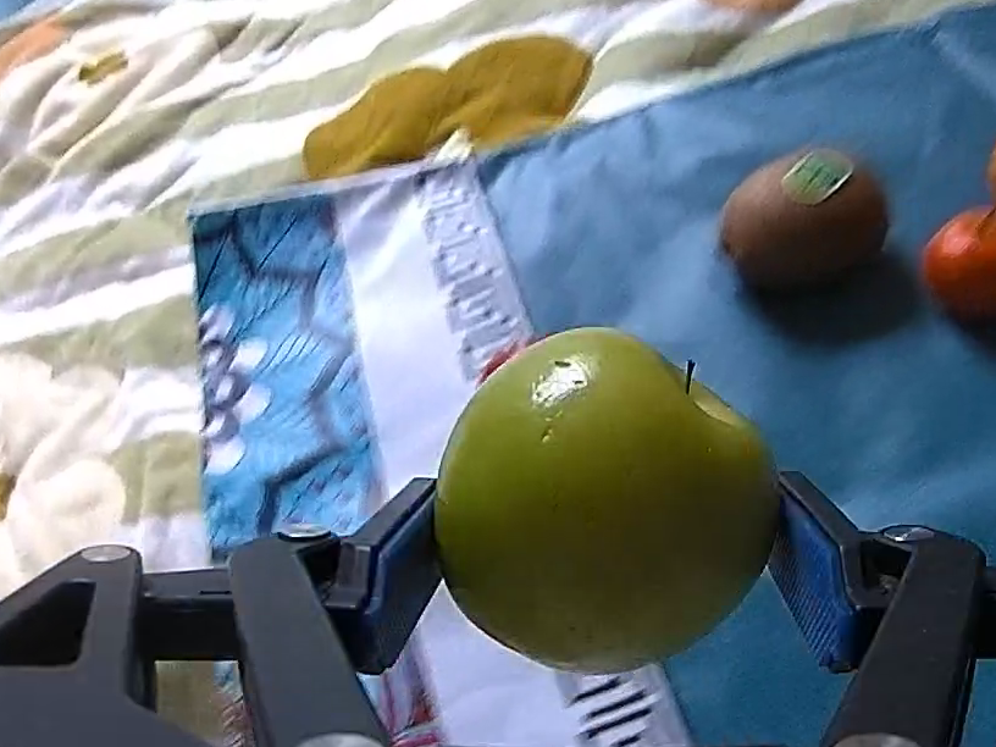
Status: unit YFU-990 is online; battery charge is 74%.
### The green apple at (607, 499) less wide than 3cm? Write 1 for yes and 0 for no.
0

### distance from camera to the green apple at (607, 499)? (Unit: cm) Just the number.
11.7

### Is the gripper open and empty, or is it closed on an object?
Closed on an object

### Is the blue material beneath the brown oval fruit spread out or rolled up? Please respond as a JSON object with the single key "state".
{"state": "spread out"}

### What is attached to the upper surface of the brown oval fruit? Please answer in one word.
Sticker

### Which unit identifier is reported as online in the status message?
YFU-990

